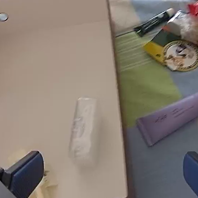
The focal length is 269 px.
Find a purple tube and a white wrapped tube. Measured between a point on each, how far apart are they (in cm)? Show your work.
Purple tube: pixel (174, 116), depth ~ 36.5 cm
White wrapped tube: pixel (83, 127), depth ~ 33.7 cm
Offset in the image plane ~ 12.4 cm
Depth offset = 36.5 - 33.7 = 2.8 cm
Distance = sqrt(offset in the image plane**2 + depth offset**2) = sqrt(12.4**2 + 2.8**2) = 12.7 cm
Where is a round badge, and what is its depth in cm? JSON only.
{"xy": [178, 53], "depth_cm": 43.8}
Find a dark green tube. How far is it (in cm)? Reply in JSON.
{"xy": [153, 23], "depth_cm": 47.2}
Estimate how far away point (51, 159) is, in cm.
37.4
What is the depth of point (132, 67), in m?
0.438
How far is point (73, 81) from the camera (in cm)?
43.5
